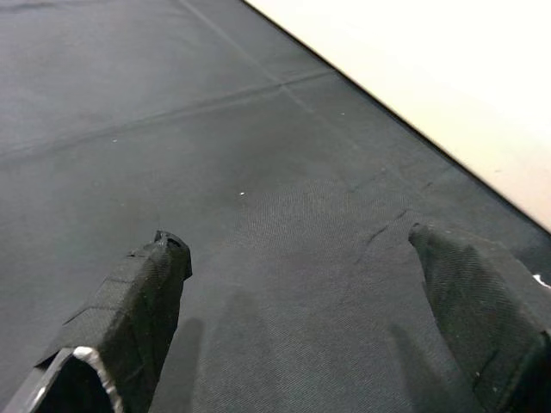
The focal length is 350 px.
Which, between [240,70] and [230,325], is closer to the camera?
[230,325]

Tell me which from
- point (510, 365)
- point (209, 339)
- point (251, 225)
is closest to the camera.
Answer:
point (510, 365)

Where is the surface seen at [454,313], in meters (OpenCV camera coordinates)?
(0.040, 0.024, 0.080)

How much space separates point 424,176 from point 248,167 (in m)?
0.12

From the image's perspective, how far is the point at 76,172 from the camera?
8.16 inches

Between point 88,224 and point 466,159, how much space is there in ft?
0.79

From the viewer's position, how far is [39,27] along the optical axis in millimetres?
333

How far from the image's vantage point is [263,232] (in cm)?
19.1

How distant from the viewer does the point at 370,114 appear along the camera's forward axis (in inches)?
11.07

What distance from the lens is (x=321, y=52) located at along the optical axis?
12.97 inches

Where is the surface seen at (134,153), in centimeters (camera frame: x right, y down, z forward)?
(-9.3, -3.6, 22.4)

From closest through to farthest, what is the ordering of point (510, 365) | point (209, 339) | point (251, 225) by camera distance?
point (510, 365) → point (209, 339) → point (251, 225)

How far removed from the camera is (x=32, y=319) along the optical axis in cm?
14.7

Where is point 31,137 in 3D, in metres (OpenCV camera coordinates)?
(-0.161, -0.047, 0.225)

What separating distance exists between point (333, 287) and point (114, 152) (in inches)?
6.30

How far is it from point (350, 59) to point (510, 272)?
27.1 cm

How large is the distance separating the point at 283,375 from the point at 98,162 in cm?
16.6

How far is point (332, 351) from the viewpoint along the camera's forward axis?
151 mm

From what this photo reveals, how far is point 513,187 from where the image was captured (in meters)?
0.22

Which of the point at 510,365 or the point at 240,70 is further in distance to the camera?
the point at 240,70

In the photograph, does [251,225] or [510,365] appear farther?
[251,225]

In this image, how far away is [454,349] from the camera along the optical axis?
0.08 m

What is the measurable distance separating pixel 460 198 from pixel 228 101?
0.600 feet
